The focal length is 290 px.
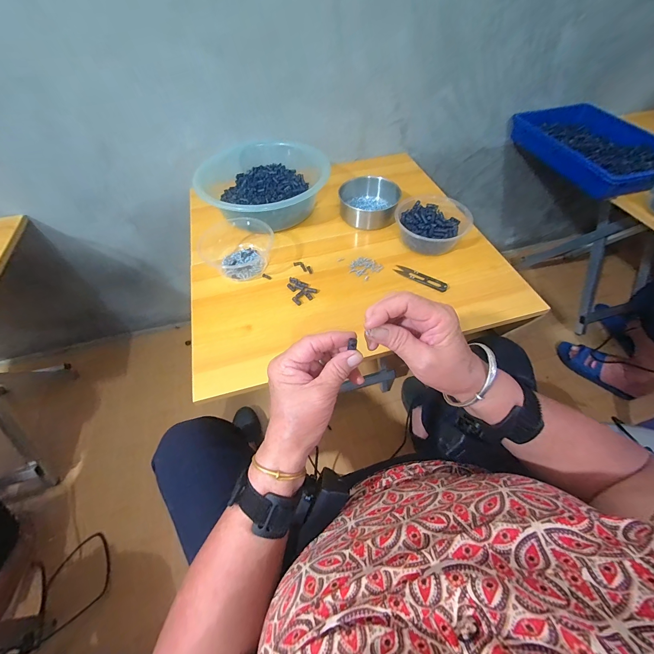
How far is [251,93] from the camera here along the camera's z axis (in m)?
0.631

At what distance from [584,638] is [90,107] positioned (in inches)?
35.71

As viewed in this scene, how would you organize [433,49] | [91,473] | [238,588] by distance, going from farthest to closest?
[91,473] > [433,49] > [238,588]

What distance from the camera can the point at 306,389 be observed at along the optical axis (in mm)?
244

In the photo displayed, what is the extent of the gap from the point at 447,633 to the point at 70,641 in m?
0.883

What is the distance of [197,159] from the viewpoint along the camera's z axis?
684mm

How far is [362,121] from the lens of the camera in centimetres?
70.8

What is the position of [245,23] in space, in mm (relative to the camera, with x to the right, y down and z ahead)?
(-152, -566, 550)

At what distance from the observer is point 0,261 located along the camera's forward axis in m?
0.614

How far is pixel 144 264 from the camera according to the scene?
2.830 feet

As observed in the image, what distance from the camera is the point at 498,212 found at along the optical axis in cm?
101.1

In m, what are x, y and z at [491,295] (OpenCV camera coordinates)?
(0.281, -0.054, 0.504)

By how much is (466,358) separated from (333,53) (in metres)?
0.695

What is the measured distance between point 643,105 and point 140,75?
3.842 feet

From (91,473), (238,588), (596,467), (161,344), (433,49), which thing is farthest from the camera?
(161,344)

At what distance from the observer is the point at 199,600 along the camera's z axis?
0.222m

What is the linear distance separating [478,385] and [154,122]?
2.535ft

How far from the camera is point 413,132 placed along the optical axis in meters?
0.750

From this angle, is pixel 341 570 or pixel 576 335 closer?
pixel 341 570

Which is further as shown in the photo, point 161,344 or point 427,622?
point 161,344

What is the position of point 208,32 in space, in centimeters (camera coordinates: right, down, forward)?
(-21.8, -54.3, 54.4)

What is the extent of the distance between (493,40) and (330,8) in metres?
0.357

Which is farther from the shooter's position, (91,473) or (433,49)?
(91,473)
